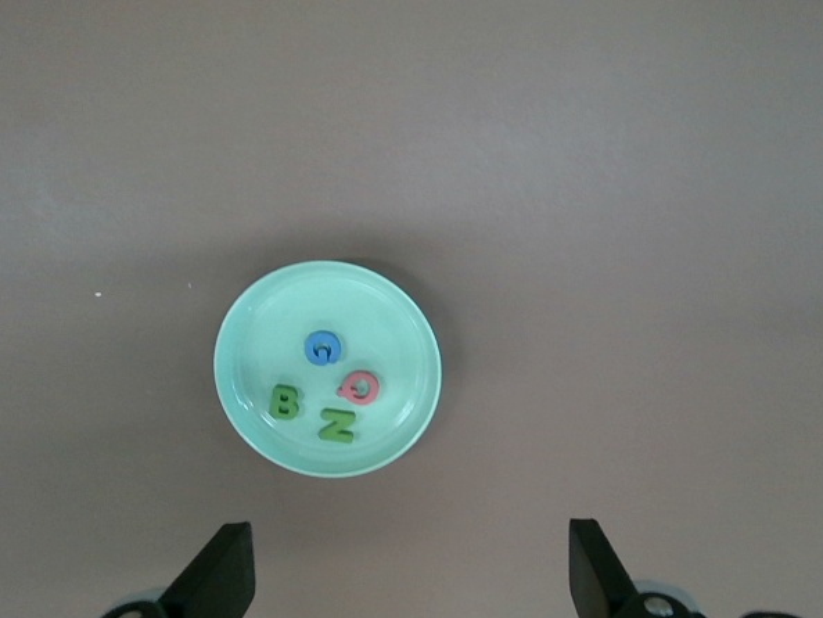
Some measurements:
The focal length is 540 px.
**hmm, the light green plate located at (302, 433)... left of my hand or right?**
Left

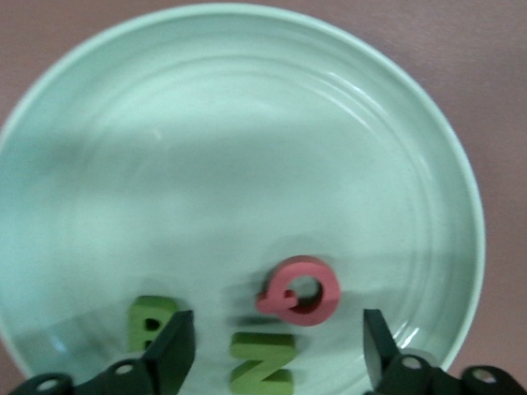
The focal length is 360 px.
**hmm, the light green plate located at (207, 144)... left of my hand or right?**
Left

